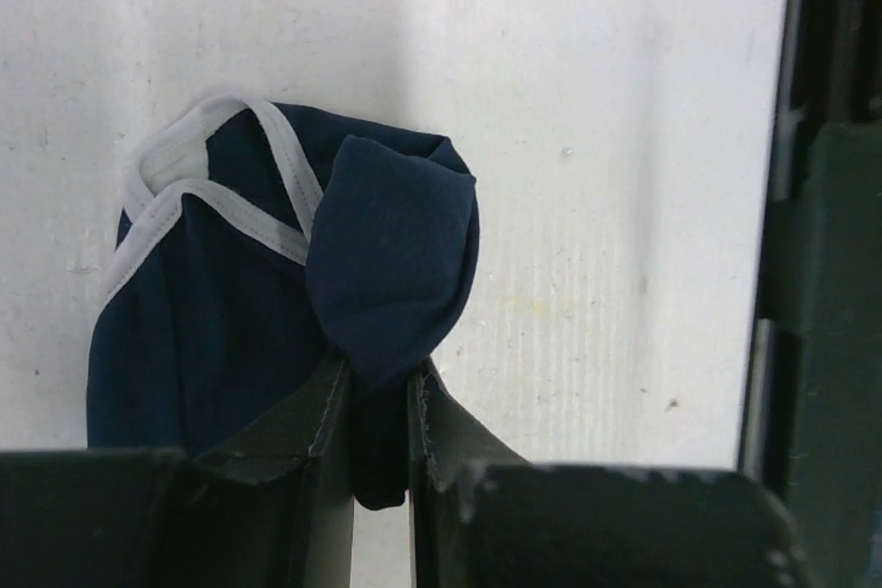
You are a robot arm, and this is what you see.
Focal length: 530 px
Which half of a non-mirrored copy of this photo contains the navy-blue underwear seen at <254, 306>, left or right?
left

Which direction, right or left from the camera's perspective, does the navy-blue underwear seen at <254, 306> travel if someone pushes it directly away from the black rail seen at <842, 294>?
left

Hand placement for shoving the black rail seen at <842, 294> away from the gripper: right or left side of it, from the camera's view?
left

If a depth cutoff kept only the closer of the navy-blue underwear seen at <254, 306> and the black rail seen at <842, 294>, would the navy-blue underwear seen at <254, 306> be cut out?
no

